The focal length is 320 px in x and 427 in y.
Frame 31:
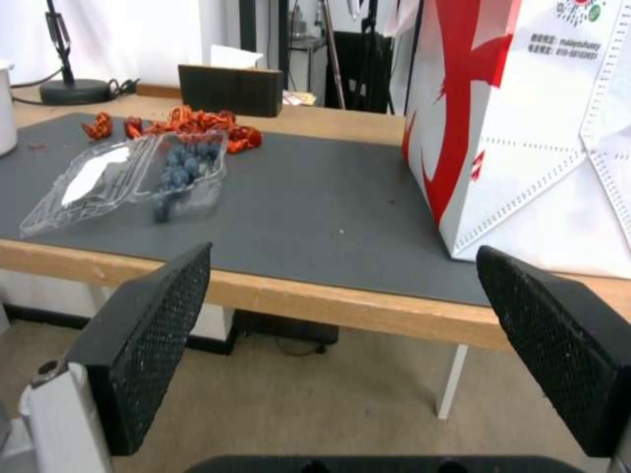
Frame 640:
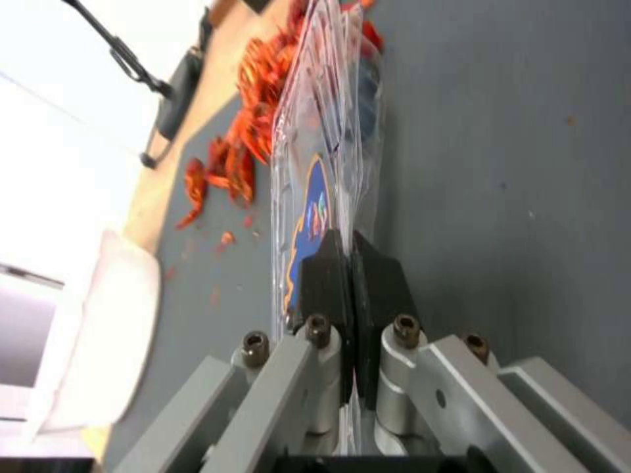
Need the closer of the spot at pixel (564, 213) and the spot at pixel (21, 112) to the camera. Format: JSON {"value": "spot at pixel (564, 213)"}
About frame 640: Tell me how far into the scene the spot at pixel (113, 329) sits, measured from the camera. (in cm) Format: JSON {"value_cm": 38.4}
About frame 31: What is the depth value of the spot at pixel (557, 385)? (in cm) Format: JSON {"value_cm": 8.2}
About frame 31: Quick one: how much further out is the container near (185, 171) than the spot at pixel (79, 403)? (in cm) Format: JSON {"value_cm": 35.8}
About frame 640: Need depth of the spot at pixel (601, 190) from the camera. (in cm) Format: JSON {"value_cm": 12.2}
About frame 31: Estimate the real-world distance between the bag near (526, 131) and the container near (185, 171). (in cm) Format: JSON {"value_cm": 38.5}
